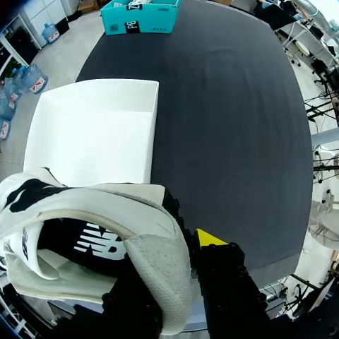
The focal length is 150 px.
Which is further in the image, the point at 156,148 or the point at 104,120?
the point at 156,148

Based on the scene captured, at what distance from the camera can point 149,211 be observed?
0.263 ft

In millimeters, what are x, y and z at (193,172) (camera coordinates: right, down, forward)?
(62, 8, 388)

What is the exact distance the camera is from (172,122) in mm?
394

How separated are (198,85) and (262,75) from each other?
1.041 feet

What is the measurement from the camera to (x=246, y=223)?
1.279 ft

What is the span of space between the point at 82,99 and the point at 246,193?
48.3 cm

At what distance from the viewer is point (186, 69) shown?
41.1 cm

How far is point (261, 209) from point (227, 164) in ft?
0.627

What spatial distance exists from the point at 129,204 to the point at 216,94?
453mm

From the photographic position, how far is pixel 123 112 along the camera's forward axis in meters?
0.243

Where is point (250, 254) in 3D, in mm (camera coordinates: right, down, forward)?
(262, 285, 384)

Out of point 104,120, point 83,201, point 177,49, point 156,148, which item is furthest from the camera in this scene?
point 177,49

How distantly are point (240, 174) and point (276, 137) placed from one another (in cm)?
21.4

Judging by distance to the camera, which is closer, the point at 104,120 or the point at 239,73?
the point at 104,120

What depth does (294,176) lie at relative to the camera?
0.416 metres

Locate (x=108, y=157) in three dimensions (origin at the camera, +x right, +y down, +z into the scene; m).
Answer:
(-0.103, -0.020, 0.236)

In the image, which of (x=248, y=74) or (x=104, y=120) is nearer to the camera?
(x=104, y=120)

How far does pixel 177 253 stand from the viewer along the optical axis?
6.9cm

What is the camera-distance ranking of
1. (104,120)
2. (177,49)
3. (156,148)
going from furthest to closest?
(177,49) → (156,148) → (104,120)

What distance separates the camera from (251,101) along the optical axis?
421 mm

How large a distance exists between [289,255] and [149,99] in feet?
2.416

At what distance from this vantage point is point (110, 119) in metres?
0.240
